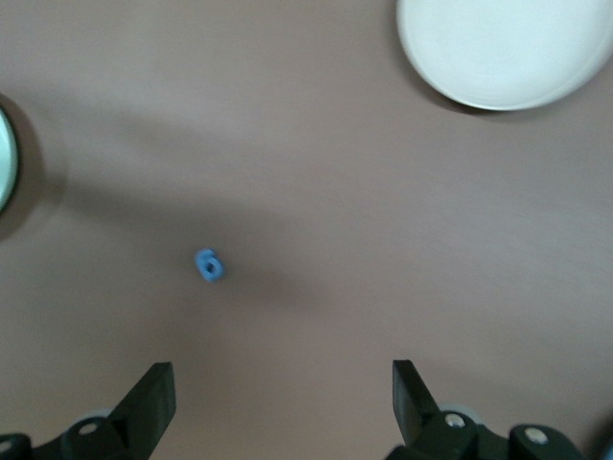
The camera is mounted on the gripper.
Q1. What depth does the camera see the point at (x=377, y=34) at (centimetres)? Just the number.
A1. 38.9

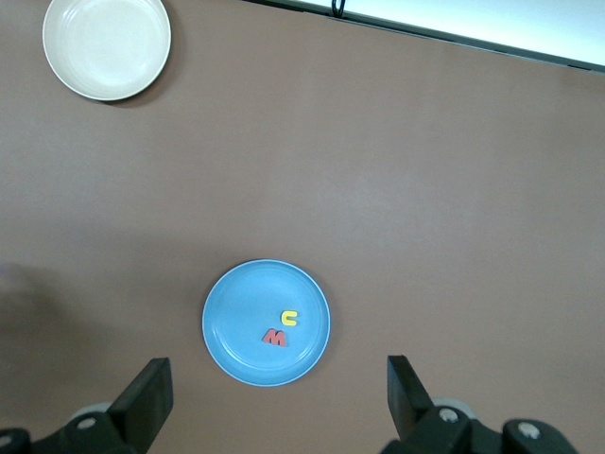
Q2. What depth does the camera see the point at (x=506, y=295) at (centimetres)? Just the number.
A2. 58.5

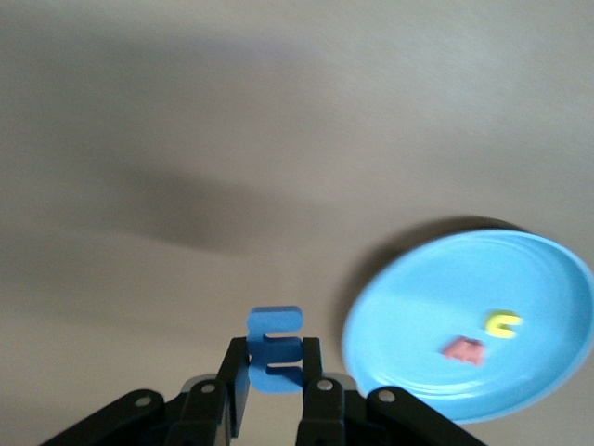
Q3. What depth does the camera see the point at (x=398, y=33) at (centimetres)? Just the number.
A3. 21.8

